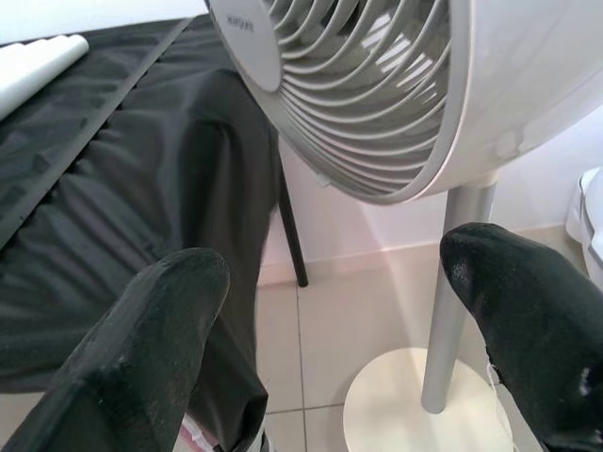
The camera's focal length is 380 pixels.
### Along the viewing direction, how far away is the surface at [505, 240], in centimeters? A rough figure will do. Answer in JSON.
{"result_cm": 8}

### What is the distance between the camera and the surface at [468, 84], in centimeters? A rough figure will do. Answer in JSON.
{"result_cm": 12}

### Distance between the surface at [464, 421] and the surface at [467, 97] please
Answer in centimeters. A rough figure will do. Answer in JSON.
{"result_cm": 73}

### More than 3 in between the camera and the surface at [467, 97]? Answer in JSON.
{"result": true}

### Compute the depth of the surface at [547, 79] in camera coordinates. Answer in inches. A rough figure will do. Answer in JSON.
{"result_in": 5}

